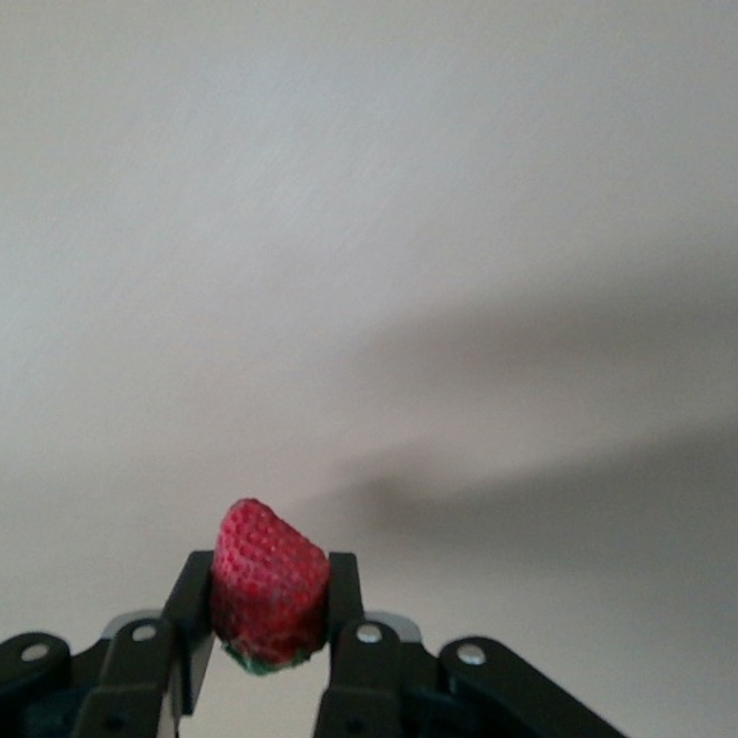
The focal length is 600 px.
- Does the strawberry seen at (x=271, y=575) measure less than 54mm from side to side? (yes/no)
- Yes.
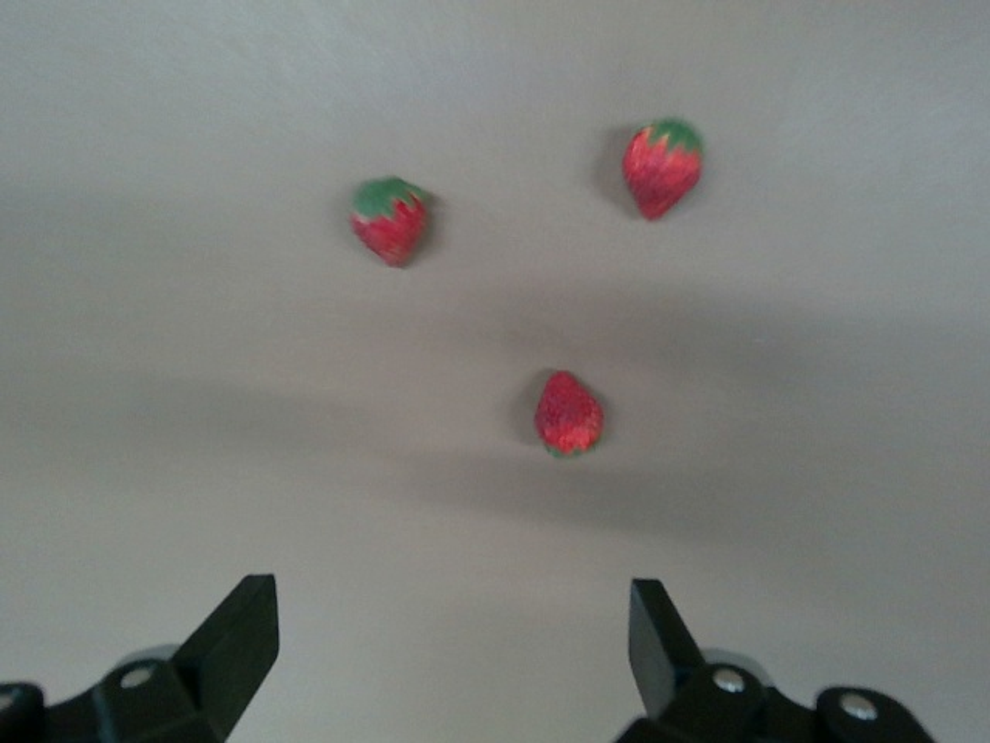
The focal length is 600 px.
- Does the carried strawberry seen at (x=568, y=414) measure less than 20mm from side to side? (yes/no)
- No.
